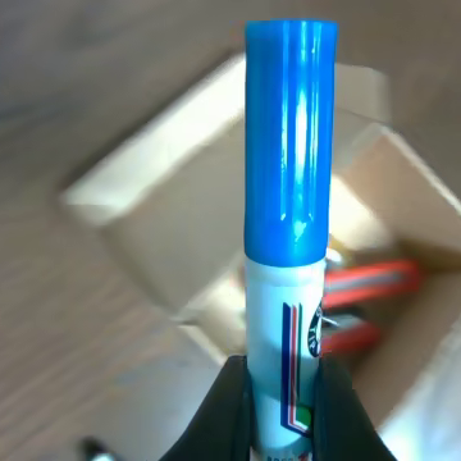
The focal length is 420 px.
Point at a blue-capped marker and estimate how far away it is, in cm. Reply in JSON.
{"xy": [291, 45], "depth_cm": 6.5}
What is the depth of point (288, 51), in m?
0.065
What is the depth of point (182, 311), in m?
0.241
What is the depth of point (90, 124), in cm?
34.6
